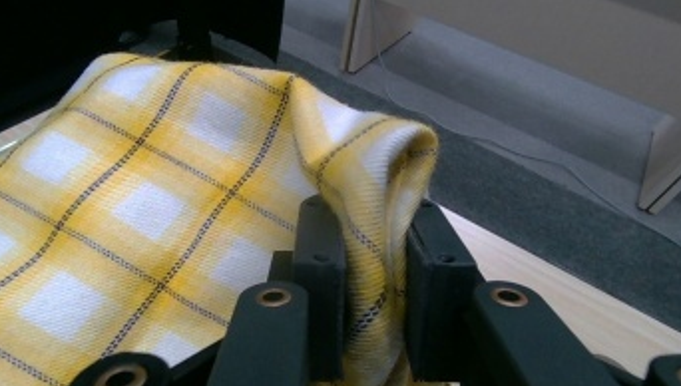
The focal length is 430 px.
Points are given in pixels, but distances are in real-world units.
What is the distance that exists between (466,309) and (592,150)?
6.279 ft

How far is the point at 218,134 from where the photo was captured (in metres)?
0.10

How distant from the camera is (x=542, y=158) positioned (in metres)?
1.64

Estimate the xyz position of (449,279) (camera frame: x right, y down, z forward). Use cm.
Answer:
(1.8, 1.4, 7.2)

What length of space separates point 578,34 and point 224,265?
1.52 m

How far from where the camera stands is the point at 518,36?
142.7 centimetres

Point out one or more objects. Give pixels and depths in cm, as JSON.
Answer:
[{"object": "cloth", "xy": [371, 259], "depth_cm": 8.1}]

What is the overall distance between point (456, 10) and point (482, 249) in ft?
4.28

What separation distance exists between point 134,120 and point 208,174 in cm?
2.0

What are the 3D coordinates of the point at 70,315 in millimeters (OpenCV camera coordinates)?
(-51, 23, 80)

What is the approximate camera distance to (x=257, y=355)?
0.179 feet

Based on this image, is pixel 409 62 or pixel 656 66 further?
pixel 409 62

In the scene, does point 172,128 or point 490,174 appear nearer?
point 172,128

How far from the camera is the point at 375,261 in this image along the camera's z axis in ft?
0.27

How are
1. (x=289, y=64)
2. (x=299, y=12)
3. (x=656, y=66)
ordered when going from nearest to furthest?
(x=656, y=66) < (x=289, y=64) < (x=299, y=12)

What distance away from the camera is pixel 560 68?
1423mm

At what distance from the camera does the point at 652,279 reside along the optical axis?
1311mm

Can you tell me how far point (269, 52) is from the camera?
1.47 metres
